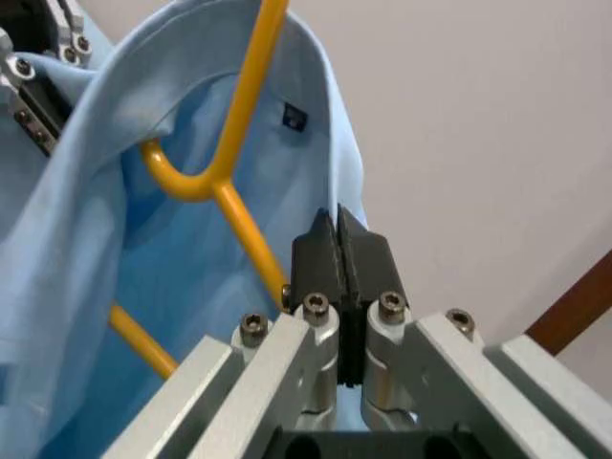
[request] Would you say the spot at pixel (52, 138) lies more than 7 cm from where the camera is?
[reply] yes
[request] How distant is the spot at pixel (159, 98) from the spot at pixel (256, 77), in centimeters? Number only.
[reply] 5.4
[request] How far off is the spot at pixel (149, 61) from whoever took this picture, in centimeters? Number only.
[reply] 14.0
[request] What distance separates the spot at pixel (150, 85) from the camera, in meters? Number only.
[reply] 0.144
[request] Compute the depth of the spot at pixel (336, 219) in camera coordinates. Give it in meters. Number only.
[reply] 0.129
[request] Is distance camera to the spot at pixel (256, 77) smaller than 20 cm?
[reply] yes
